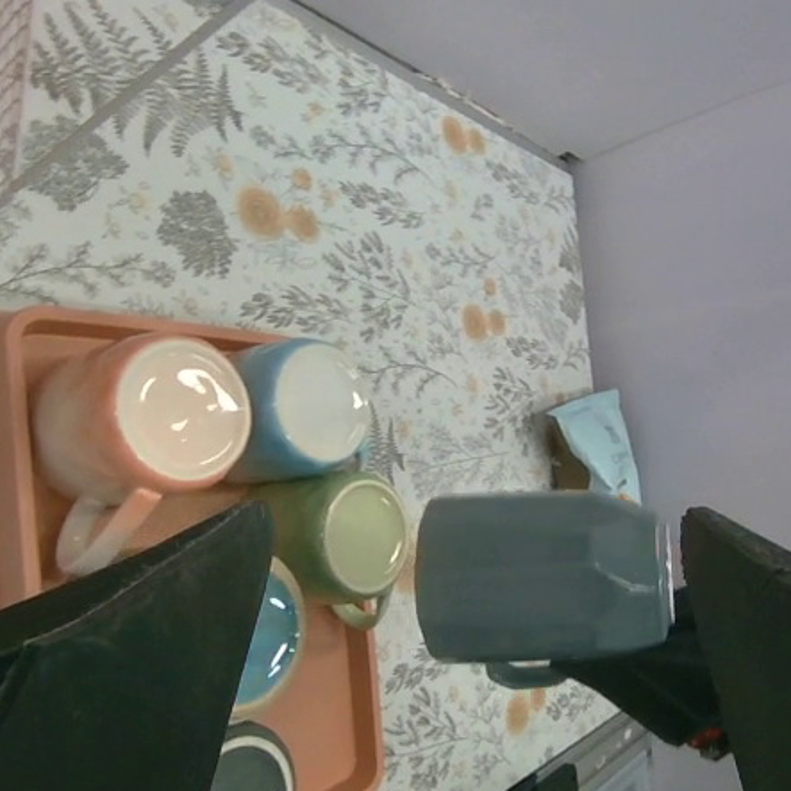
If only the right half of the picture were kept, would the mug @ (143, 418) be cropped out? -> yes
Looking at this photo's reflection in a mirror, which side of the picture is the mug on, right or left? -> right
